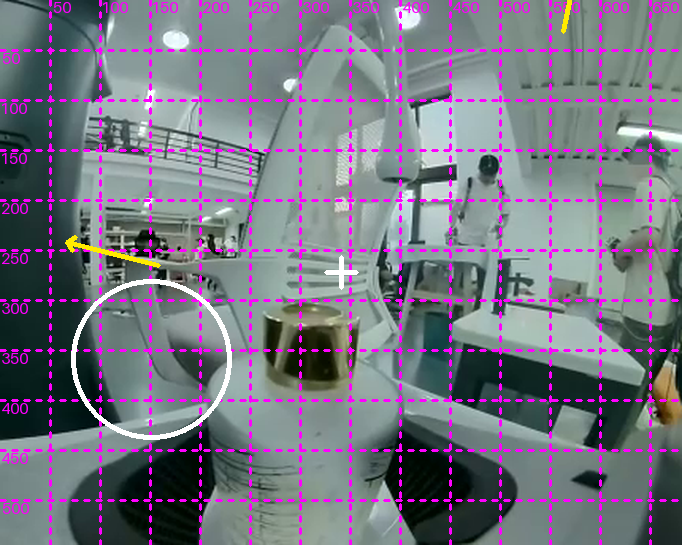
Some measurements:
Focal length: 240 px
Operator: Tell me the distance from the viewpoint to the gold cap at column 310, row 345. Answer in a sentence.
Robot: The distance between the lens and the gold cap at column 310, row 345 is 76 millimeters.
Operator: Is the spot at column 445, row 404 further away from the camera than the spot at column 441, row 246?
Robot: no
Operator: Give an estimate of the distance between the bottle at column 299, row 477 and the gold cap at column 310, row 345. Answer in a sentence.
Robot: Going straight from the bottle at column 299, row 477 to the gold cap at column 310, row 345 covers 45 millimeters.
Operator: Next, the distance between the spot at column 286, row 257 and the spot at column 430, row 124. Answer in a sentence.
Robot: The straight-line distance between the spot at column 286, row 257 and the spot at column 430, row 124 is 5903 millimeters.
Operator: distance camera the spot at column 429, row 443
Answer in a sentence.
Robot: In camera coordinates, the spot at column 429, row 443 has a depth of 72 millimeters.
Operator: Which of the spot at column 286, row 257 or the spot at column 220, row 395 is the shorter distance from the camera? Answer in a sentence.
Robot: Weighing the spot at column 286, row 257 against the spot at column 220, row 395 for camera distance, the nearer is the spot at column 220, row 395.
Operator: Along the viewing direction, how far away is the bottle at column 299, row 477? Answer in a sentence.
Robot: The distance from the camera to the bottle at column 299, row 477 is 60 millimeters.
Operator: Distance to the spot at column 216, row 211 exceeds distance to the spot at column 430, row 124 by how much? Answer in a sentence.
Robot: Along the viewing axis, the spot at column 216, row 211 lies beyond the spot at column 430, row 124 by 729 millimeters.
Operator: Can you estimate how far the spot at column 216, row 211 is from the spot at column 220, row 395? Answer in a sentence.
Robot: From the spot at column 220, row 395 to the spot at column 216, row 211 it is 6503 millimeters.
